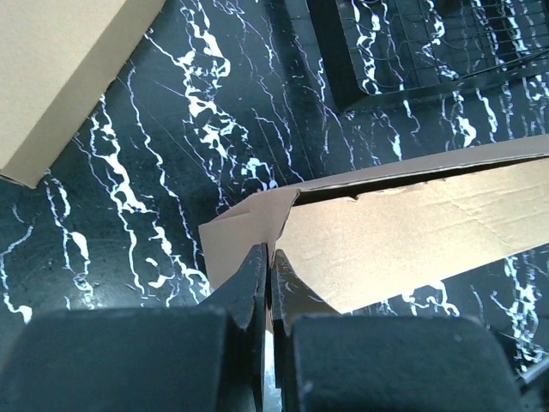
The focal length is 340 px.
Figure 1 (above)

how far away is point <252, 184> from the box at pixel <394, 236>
Estimated: 202 mm.
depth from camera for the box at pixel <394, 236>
About 182 mm.
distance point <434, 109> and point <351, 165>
It's about 155 mm.
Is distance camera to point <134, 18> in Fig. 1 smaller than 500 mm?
Yes.
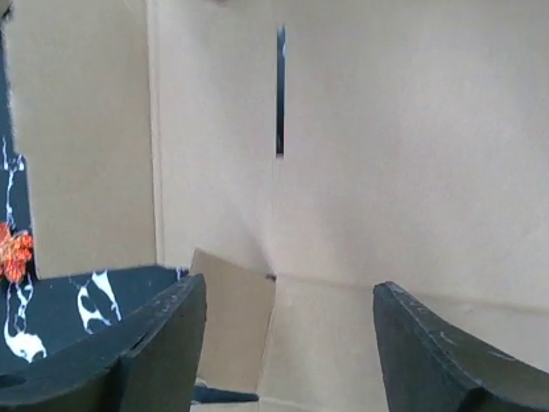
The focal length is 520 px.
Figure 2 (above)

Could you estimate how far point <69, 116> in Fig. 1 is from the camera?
The depth is 281 mm.
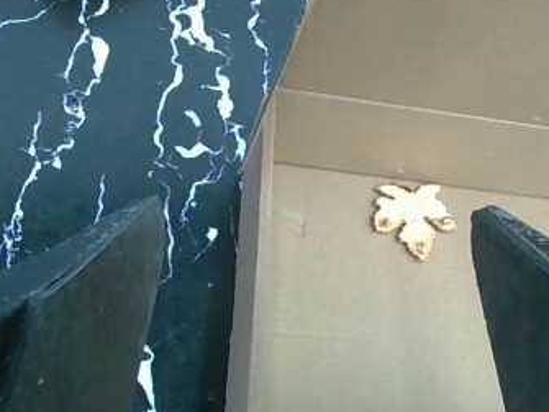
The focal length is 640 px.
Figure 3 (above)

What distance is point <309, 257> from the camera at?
That's 326 mm.
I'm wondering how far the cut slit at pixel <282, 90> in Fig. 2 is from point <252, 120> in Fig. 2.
Roughly 22 mm.
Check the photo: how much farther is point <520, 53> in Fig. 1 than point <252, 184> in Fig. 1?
147 mm behind.
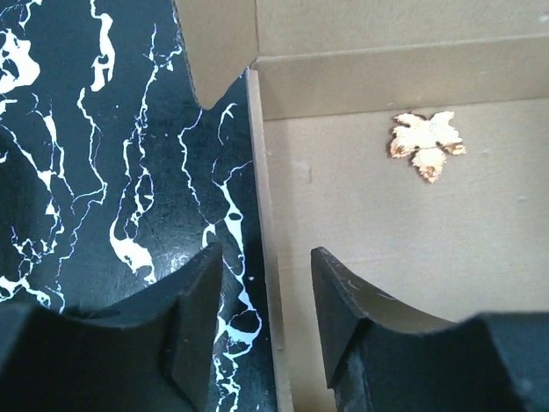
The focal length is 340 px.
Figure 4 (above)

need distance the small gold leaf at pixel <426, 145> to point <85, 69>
Looks like 217 mm.
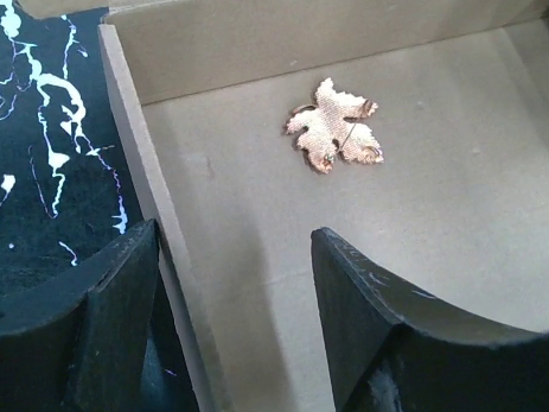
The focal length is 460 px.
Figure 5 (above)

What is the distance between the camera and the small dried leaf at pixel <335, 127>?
About 217 mm from the camera.
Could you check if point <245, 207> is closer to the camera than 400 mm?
Yes.
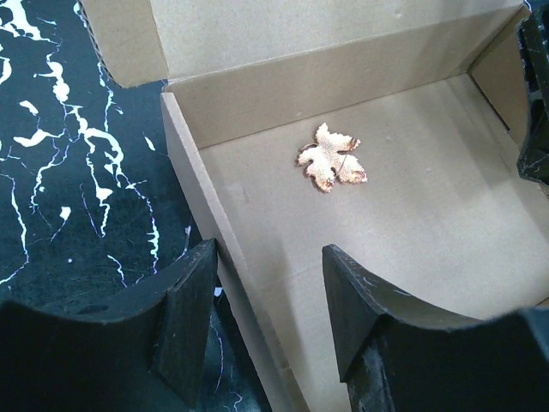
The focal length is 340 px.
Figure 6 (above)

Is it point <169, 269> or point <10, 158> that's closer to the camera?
point <169, 269>
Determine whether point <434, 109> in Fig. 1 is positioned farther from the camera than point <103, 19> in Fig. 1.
Yes.
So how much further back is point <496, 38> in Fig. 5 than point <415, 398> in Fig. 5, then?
194 mm behind.
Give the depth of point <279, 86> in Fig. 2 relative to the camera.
Depth: 261 mm.
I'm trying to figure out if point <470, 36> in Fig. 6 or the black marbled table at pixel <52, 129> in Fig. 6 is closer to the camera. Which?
Looks like the black marbled table at pixel <52, 129> in Fig. 6.
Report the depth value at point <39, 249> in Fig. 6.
It's about 167 mm away.
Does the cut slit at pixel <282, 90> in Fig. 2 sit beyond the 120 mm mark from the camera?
Yes.
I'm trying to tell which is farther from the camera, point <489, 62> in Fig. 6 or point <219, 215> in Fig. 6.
I think point <489, 62> in Fig. 6.
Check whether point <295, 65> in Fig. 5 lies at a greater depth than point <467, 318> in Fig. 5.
Yes.
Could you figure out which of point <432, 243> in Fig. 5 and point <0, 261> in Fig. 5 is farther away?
Point <432, 243> in Fig. 5 is more distant.
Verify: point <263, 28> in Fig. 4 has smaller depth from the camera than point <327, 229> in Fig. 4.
Yes.
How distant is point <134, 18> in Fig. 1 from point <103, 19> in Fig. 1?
Around 43 mm, point to point.
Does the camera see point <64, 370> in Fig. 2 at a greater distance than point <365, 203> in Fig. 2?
No.
